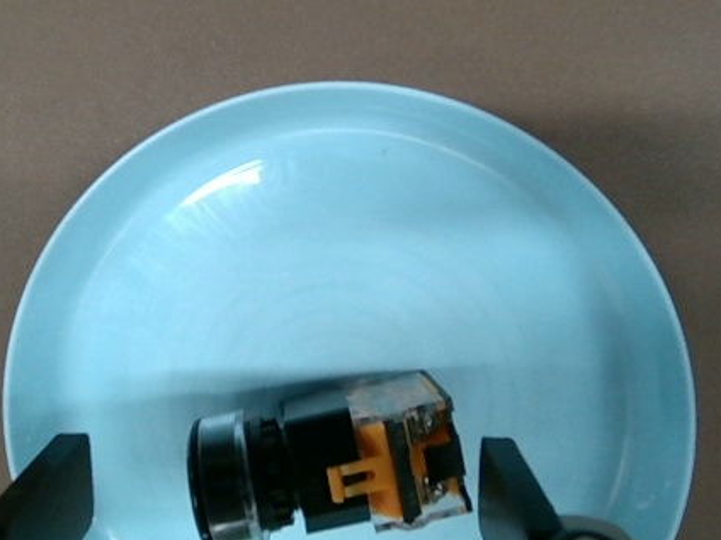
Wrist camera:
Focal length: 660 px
Operator: i need the depth for the spot at pixel <325, 194>
Measure in cm. Roughly is fine. Answer in a sentence.
Robot: The spot at pixel <325, 194> is at a depth of 18 cm.
Operator: From this vantage point, how far off is the spot at pixel <643, 498> (cm)? Roughly is fine. Answer in a sentence.
Robot: By my estimate, the spot at pixel <643, 498> is 18 cm from the camera.
Operator: Distance from the spot at pixel <232, 493> to the spot at pixel <643, 498> (cm)? Roughly is fine. Answer in a sentence.
Robot: The distance separating the spot at pixel <643, 498> and the spot at pixel <232, 493> is roughly 11 cm.
Operator: what is distance of the spot at pixel <58, 469> to the camera
Measure in cm. Roughly is fine. Answer in a sentence.
Robot: The range from the camera to the spot at pixel <58, 469> is 13 cm.
